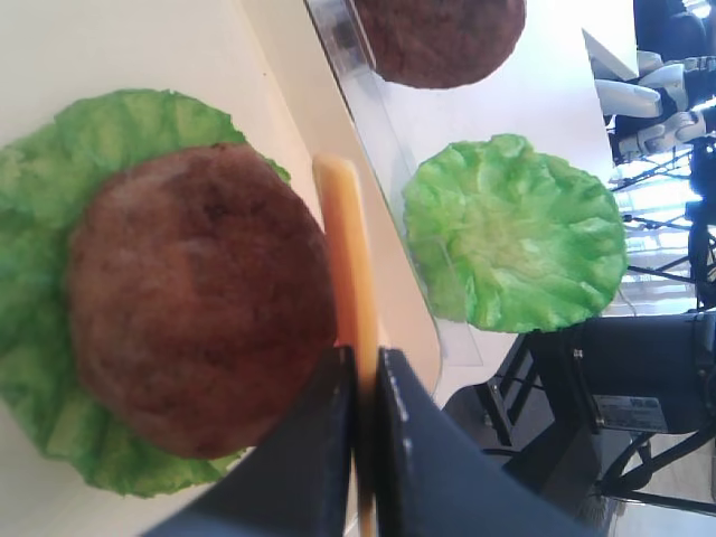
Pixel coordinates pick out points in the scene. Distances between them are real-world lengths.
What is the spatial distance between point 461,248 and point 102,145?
0.195 meters

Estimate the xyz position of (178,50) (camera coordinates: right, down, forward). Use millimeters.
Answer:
(-66, -71, 203)

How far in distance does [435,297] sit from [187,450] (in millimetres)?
174

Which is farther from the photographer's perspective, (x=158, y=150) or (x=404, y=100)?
(x=404, y=100)

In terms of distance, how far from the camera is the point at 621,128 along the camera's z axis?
124.5 cm

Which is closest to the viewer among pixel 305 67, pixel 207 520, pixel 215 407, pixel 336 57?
pixel 207 520

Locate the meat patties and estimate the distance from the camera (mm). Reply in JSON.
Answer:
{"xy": [196, 295], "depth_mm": 150}

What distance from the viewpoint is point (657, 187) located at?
335.0cm

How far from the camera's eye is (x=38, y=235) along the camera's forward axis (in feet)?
0.469

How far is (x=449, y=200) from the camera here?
0.290 meters

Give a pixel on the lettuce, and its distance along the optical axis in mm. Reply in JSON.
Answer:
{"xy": [515, 229], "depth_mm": 282}

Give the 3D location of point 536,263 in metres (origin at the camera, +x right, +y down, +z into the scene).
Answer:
(0.092, 0.010, 0.287)

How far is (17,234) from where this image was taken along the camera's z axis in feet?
0.458

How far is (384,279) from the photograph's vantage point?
0.269 meters

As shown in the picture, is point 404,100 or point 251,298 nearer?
point 251,298

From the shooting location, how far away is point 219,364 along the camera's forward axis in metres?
0.152

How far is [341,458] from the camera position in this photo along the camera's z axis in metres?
0.084

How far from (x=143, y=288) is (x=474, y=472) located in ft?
0.323
